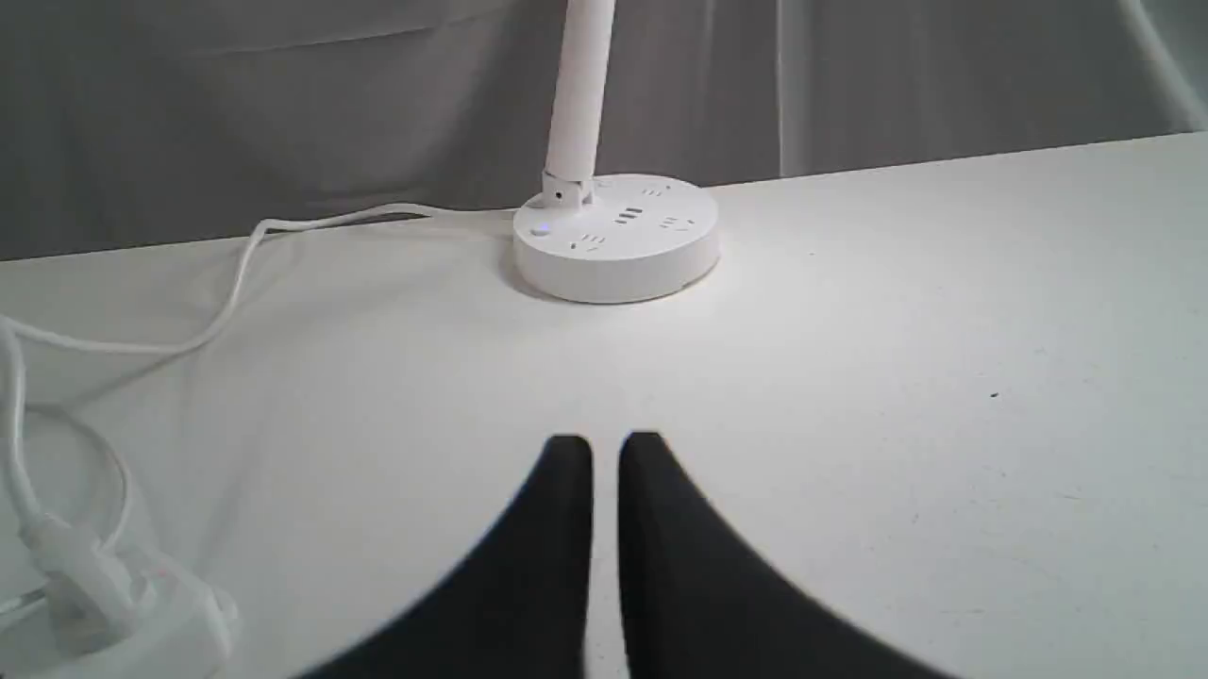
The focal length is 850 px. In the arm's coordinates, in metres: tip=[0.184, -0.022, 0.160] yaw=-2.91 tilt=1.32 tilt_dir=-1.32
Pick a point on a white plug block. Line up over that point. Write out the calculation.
White plug block: at (104, 604)
Spot straight below the gripper: below the picture
Offset right in the picture ~ -0.185 m
Offset up in the picture ~ 0.106 m
Picture right, in the arm's axes = (cos(yaw), sin(yaw)) = (cos(-2.91), sin(-2.91)) = (-0.973, -0.230)
Picture up, in the arm's axes = (-sin(yaw), cos(yaw)) = (0.230, -0.973)
Move = offset right * picture right + offset up * picture up = -0.185 * (-0.973, -0.230) + 0.106 * (0.230, -0.973) = (0.204, -0.061) m
Goal = tip + move = (0.184, -0.022) + (0.204, -0.061) = (0.388, -0.083) m
Distance to move = sqrt(0.204**2 + (-0.061)**2) = 0.213 m
Lined up before moving (within 0.02 m)? 0.213 >= 0.02, so no
